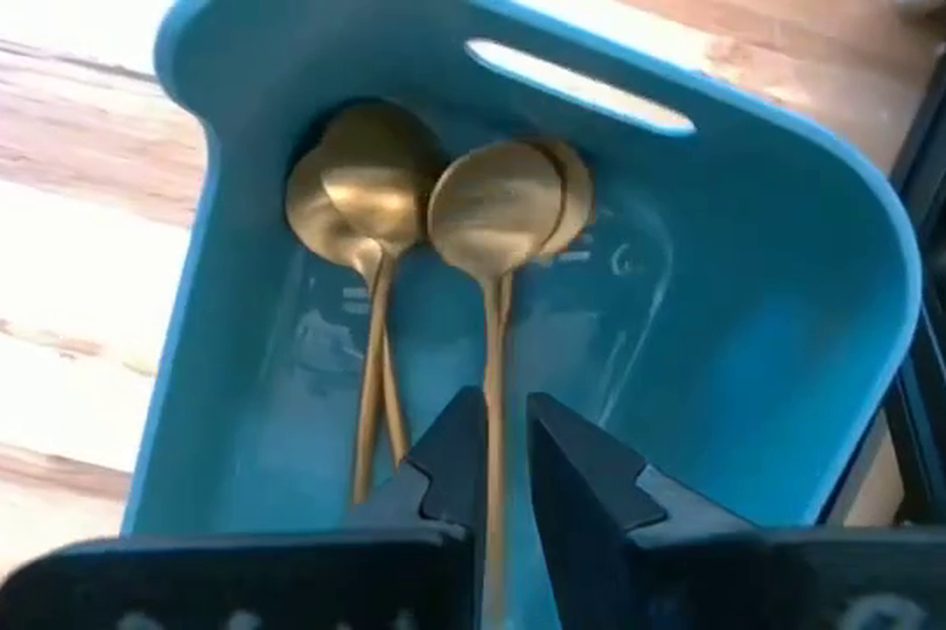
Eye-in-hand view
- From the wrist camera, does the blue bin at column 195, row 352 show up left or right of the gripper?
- Left
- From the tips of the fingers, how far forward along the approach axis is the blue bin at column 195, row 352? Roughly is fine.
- 4 cm
